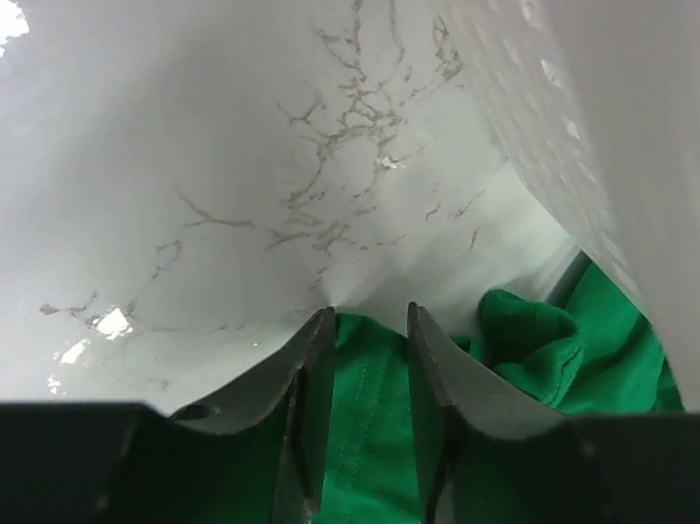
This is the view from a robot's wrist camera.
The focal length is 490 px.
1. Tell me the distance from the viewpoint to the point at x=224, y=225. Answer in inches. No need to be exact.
5
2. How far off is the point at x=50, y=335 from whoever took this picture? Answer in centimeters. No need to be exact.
12
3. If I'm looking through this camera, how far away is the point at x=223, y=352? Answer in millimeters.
143
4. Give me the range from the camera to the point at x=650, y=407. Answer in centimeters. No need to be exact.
20
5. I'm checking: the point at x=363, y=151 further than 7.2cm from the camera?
Yes.
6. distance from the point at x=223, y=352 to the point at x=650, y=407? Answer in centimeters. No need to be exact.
17
